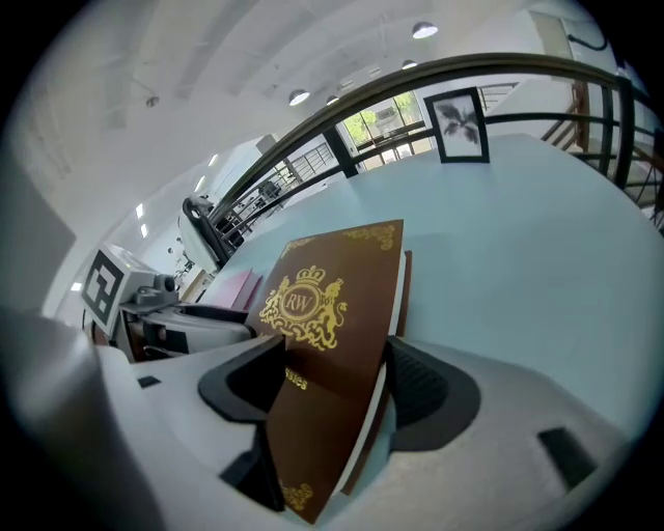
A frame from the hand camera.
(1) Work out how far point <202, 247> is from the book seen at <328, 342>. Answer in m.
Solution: roughly 1.05m
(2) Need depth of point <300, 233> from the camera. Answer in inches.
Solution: I'd say 16in.
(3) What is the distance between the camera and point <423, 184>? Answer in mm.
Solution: Approximately 273mm.
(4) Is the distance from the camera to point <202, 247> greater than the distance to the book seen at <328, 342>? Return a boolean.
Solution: True
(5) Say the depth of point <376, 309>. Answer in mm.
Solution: That's 105mm.
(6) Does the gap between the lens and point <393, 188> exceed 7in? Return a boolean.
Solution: True
